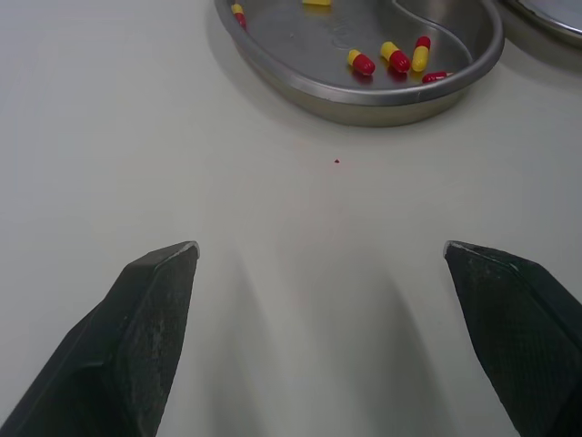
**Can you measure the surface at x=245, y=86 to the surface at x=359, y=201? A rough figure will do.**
3 inches

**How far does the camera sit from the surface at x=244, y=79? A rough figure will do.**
7 inches

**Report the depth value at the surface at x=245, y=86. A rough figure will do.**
7 inches

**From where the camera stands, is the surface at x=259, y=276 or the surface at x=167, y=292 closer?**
the surface at x=167, y=292

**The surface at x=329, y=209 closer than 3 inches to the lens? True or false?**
false

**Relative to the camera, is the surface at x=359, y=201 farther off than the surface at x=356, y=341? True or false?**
true

